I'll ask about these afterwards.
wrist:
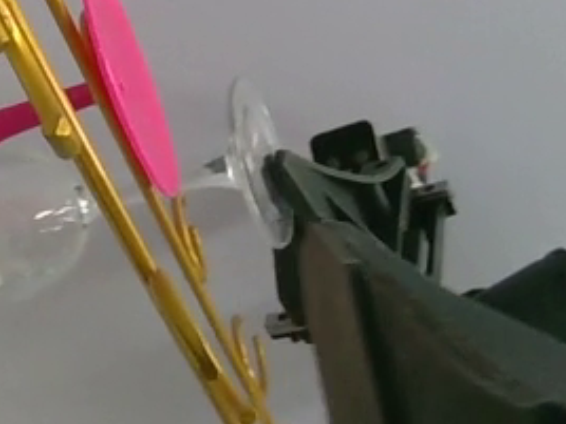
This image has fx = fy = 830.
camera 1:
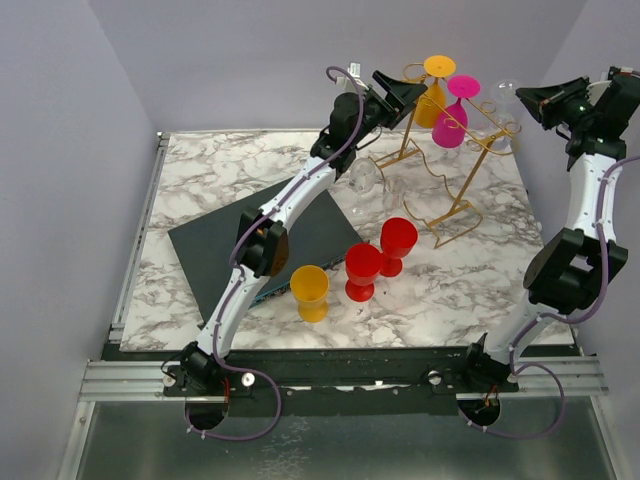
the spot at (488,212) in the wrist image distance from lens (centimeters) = 58
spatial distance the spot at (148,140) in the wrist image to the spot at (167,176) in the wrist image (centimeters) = 2
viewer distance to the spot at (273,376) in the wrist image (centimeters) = 59
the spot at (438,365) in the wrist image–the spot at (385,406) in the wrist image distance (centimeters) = 2
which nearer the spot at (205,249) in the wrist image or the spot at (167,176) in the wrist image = spot at (167,176) in the wrist image
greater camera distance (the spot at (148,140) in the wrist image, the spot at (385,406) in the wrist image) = spot at (148,140) in the wrist image
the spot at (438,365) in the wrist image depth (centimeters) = 9
